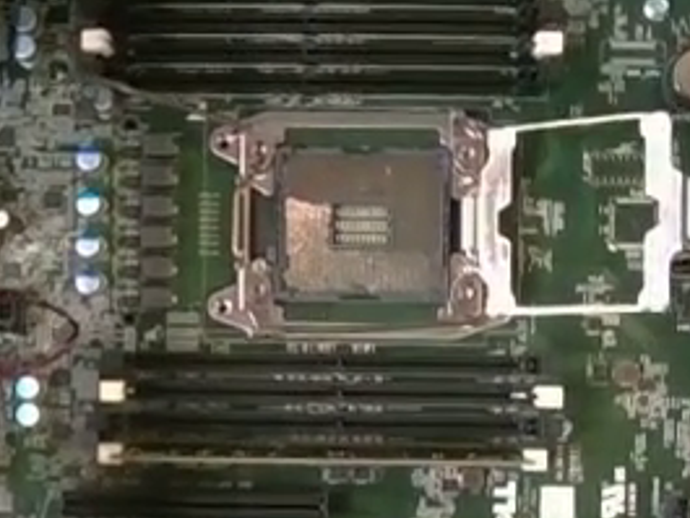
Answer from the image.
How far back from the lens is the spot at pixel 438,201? Approximately 35.6 cm.
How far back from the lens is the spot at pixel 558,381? Approximately 34.8 cm.
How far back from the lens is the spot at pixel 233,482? Approximately 34.6 cm.
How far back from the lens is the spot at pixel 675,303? Approximately 35.7 cm.
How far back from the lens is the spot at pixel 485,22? Approximately 36.2 cm.
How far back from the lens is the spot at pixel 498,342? Approximately 35.4 cm.
